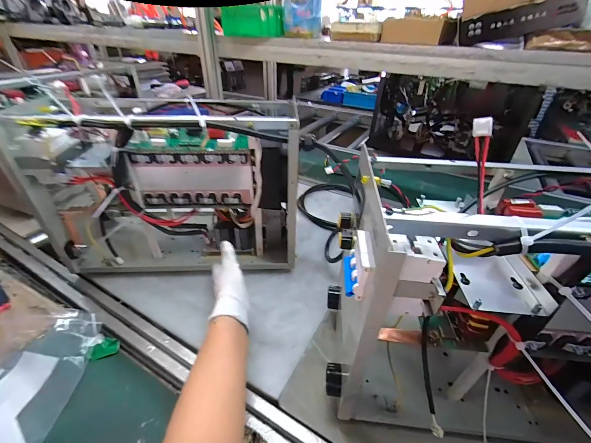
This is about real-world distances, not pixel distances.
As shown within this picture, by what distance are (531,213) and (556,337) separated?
5.33 inches

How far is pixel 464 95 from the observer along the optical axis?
1006 mm

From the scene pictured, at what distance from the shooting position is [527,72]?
58.3cm

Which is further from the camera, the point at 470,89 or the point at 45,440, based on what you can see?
the point at 470,89

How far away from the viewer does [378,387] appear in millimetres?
389

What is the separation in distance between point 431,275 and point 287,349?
0.970 feet

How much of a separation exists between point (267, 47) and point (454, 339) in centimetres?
84.9

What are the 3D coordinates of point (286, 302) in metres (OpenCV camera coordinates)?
(-0.019, 0.155, 0.533)

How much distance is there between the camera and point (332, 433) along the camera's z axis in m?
0.361

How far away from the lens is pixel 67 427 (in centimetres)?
33.8

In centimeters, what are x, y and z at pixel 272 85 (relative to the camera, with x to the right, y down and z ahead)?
(-10.2, -59.7, 121.3)

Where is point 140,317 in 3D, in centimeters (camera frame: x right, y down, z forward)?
(-27.8, 17.1, 49.6)

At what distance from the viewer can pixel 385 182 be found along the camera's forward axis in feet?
0.963

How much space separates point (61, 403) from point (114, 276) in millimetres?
277

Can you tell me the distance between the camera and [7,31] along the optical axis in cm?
154.5

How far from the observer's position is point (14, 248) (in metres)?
0.634

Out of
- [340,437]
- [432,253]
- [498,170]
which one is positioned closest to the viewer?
[432,253]

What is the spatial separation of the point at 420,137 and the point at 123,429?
4.177 ft

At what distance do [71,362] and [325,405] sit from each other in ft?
1.210

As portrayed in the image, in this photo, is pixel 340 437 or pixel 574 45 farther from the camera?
pixel 574 45

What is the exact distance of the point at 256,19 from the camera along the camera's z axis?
2.564 ft

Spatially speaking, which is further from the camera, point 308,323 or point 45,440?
point 308,323

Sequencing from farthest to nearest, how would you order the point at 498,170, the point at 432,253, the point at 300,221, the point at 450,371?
the point at 300,221, the point at 450,371, the point at 498,170, the point at 432,253
